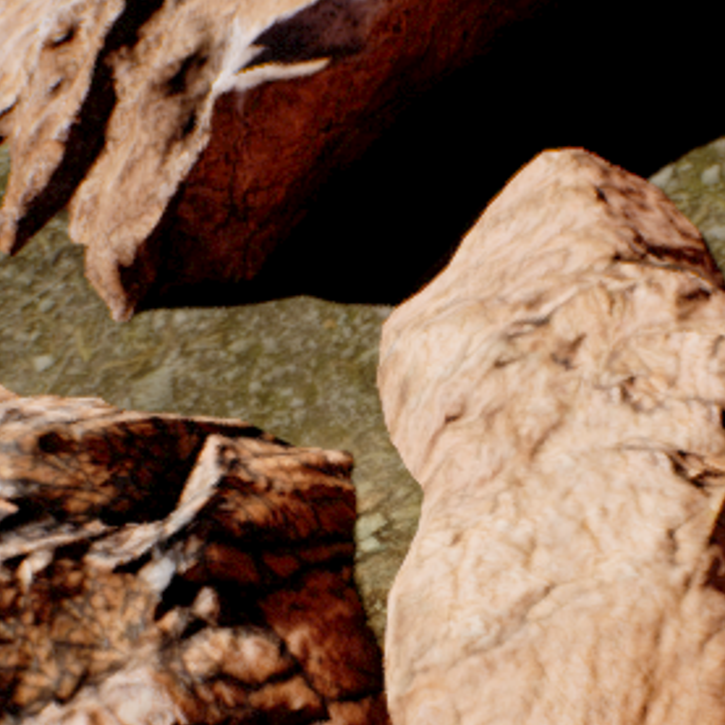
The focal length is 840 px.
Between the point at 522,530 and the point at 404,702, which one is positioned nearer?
the point at 404,702

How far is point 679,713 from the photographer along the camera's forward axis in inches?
536

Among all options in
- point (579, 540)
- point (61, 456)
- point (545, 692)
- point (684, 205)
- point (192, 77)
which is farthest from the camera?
point (192, 77)

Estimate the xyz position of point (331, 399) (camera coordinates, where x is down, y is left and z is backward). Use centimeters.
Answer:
(124, 85, -2446)

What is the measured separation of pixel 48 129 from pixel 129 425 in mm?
19440

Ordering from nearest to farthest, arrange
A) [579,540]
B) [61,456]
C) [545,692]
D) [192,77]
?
1. [545,692]
2. [579,540]
3. [61,456]
4. [192,77]

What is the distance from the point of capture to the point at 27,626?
1534cm

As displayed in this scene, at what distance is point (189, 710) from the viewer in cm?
1411

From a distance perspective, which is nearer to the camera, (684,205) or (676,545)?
(676,545)

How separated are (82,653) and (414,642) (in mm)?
6223

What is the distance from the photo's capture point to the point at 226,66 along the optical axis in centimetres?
2851

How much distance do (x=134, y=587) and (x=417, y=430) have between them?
831 cm

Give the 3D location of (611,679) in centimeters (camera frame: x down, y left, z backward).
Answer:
(577, -451, -1421)

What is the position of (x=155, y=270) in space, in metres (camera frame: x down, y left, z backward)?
(-2.78, 6.81, -29.31)

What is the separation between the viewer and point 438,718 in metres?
14.8

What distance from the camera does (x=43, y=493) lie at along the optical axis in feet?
57.9

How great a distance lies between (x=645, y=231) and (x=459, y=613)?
41.2 feet

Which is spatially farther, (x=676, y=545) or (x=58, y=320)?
(x=58, y=320)

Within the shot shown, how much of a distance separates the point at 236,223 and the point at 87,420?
10599 mm

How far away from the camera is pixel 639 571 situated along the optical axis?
15.2 m

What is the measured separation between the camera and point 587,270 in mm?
21020

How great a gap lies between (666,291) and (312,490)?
9444 mm

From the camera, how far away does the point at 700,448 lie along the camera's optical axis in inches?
632
